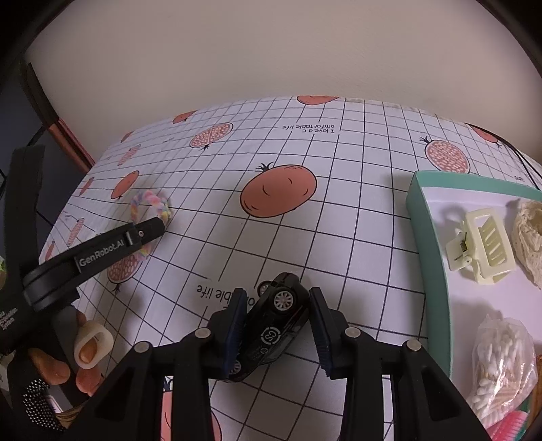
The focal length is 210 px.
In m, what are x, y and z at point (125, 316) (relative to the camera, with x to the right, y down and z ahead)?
(-0.145, 0.074, 0.154)

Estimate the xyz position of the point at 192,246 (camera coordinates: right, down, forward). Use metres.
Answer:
(-0.072, 0.006, 0.175)

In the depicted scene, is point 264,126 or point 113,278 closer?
point 113,278

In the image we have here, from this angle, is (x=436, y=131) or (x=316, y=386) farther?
(x=436, y=131)

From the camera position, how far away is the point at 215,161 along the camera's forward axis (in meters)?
0.235

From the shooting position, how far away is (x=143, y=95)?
0.392 meters

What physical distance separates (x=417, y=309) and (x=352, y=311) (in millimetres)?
46

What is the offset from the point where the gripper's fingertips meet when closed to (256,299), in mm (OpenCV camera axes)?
(-13, 4, 8)

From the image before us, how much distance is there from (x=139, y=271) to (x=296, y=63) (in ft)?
1.221

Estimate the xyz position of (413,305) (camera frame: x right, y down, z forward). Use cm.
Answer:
(9.0, 4.2, 10.9)

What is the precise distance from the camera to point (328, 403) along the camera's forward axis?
0.303 ft

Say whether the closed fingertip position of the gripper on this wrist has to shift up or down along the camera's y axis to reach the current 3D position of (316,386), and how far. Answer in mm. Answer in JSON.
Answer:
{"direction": "down", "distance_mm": 51}

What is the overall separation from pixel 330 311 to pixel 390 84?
1.116 feet

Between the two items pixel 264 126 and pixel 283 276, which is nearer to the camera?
pixel 283 276

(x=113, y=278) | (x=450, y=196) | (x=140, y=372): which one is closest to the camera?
(x=140, y=372)

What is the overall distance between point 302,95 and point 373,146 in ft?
0.582

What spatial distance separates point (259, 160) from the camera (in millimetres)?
214

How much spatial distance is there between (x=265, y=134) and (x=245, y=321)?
223mm

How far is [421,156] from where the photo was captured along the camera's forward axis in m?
0.168

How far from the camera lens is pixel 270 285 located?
11.0cm

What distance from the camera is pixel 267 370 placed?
0.111 m

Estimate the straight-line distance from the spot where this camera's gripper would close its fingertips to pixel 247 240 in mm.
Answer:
56

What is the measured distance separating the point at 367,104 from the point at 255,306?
305mm

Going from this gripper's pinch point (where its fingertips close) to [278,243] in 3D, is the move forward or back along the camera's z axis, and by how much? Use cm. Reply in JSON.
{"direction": "forward", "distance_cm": 2.7}

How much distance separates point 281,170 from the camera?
197 millimetres

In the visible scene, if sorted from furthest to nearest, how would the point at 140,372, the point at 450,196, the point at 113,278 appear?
the point at 113,278
the point at 450,196
the point at 140,372

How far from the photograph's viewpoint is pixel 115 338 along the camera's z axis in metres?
0.144
